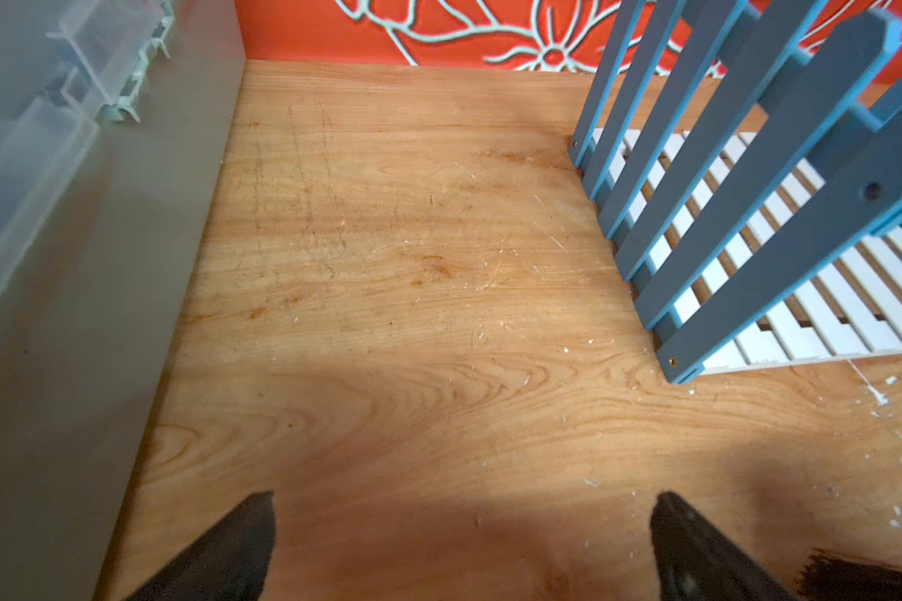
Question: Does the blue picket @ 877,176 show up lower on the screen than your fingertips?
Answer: no

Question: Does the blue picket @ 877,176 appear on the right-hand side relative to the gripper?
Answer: yes

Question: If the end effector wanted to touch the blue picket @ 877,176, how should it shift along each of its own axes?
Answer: right: 131 millimeters / up: 65 millimeters / forward: 59 millimeters

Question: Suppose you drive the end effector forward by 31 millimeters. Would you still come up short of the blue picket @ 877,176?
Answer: yes

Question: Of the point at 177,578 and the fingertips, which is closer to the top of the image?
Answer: the fingertips

